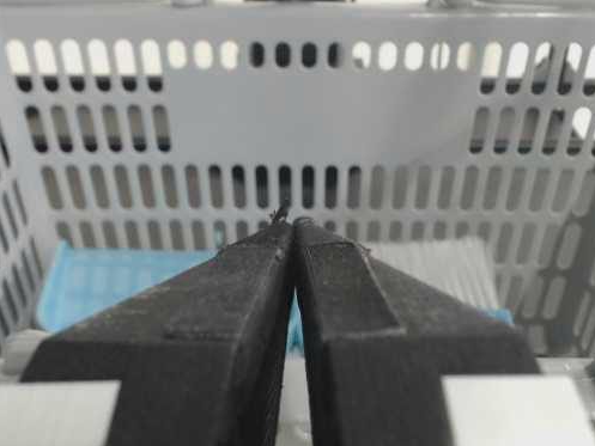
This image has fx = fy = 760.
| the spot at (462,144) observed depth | 514 millimetres |
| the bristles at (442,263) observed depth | 499 millimetres |
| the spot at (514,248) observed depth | 547 millimetres |
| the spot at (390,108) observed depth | 503 millimetres |
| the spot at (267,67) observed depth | 490 millimetres |
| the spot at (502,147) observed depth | 526 millimetres |
